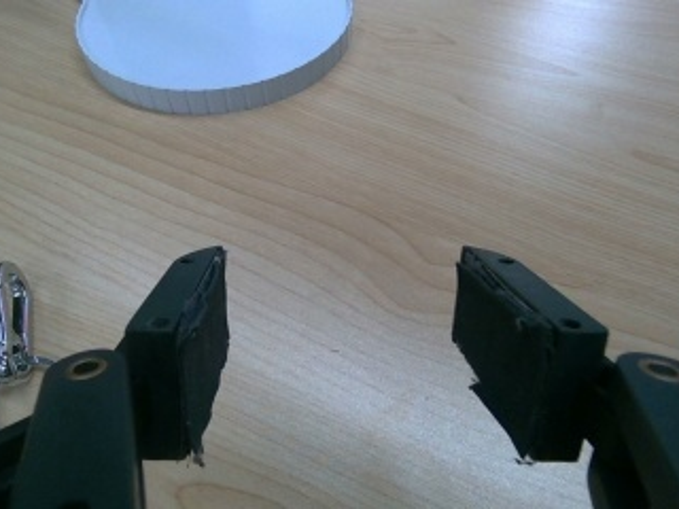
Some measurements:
If I'm looking through this camera, how far away is point x=189, y=285? Answer in a sentence.
I'd say 3 inches.

Which is nearer in depth, point x=595, y=115 or point x=272, y=249? Answer in a sentence.
Point x=272, y=249 is nearer the lens.

How far from the camera would you say point x=419, y=361 is? Tell me briefly.
Close to 7 inches.

What's farther from the viewpoint: point x=185, y=287 or point x=399, y=327? Answer in a sentence.
That's point x=399, y=327.

